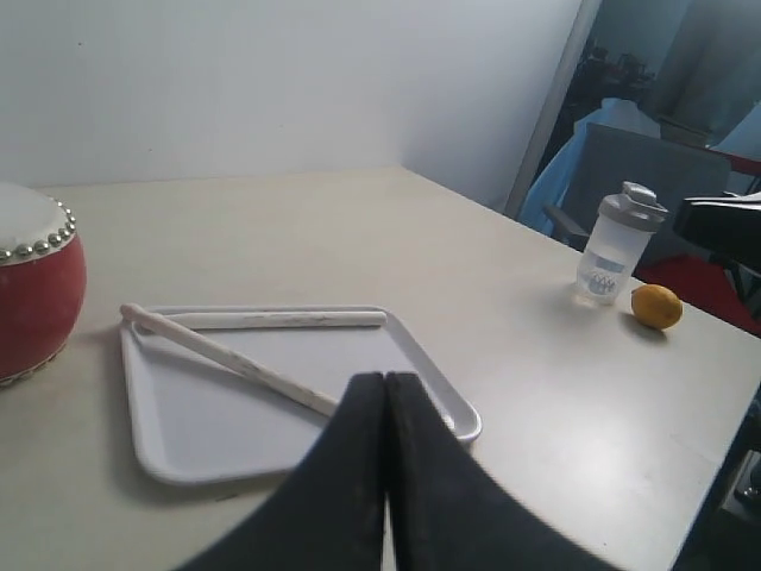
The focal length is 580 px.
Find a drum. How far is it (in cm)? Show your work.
Location: (41, 249)
Opposite edges: (42, 195), (42, 365)
Size in pixels = 365 - 195 = 170 px
Physical size ~ 11.7 cm
Depth = focal length * physical size / size in pixels = 580 * 11.7 / 170 = 39.9 cm
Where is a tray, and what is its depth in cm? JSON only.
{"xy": [207, 427], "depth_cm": 39.9}
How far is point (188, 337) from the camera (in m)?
0.457
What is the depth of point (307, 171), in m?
0.969
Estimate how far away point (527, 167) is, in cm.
155.3
